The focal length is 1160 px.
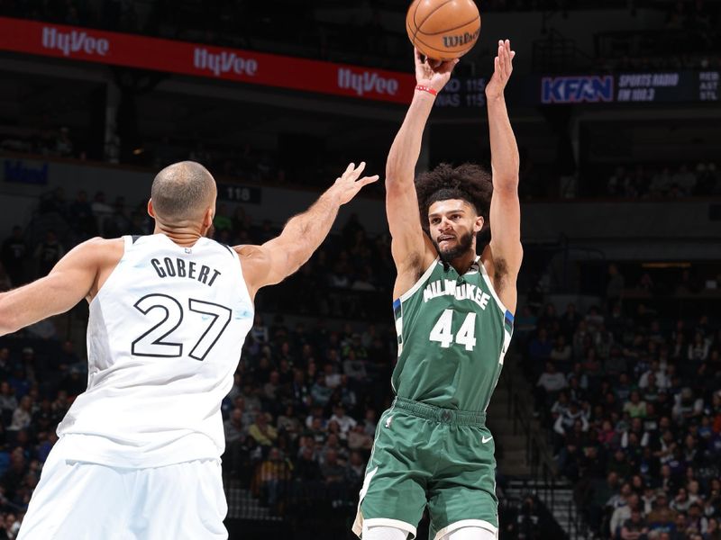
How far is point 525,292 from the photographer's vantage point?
2575 centimetres

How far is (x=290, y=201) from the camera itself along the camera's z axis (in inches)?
1051

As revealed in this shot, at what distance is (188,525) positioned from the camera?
4.16 metres

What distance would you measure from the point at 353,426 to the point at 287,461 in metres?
1.83

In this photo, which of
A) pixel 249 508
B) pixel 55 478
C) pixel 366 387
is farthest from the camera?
pixel 366 387

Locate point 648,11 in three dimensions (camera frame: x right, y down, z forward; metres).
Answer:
(6.98, -6.28, 28.06)

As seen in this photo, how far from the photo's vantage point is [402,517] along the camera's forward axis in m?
5.53

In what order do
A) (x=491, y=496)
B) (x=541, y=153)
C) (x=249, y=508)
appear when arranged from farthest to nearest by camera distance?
(x=541, y=153)
(x=249, y=508)
(x=491, y=496)

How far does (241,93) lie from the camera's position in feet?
89.0

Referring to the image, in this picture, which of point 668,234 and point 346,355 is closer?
point 346,355

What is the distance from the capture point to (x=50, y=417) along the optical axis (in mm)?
16359

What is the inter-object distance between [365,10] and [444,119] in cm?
333

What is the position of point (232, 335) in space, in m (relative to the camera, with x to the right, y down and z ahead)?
(-0.49, 0.25, 4.43)

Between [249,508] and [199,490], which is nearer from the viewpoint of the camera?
[199,490]

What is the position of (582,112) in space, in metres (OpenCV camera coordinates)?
(5.33, -3.77, 27.78)

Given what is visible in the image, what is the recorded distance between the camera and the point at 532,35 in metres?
28.4

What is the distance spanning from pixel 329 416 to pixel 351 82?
915 cm

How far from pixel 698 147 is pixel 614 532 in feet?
52.1

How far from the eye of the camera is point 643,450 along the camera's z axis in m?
18.5

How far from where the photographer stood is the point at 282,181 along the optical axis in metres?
26.8

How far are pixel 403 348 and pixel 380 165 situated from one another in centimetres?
2489

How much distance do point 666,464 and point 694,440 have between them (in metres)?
0.81
